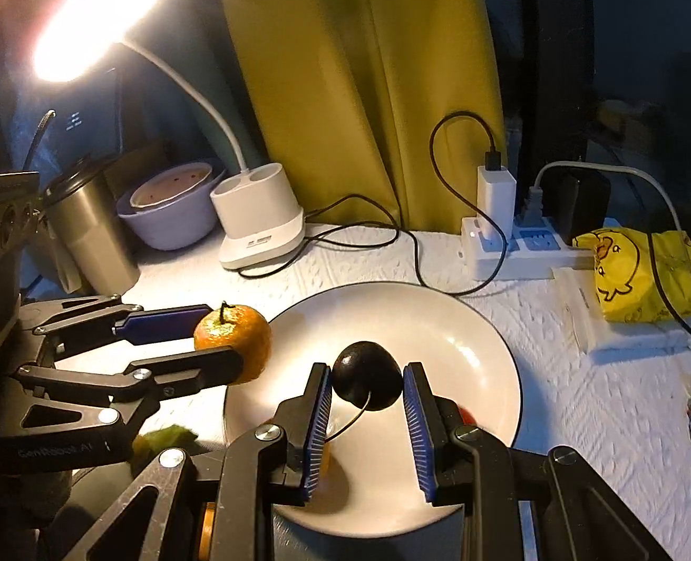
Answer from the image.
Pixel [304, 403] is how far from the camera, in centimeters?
Somewhere near 9.3 cm.
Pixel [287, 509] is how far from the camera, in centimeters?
Somewhere near 13.1 cm.
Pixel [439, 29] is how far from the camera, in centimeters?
Somewhere near 18.8 cm.
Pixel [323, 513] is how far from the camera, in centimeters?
Somewhere near 13.6 cm.
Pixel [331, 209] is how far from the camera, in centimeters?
Somewhere near 38.2 cm.
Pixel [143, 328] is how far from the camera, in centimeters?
Somewhere near 15.2 cm.
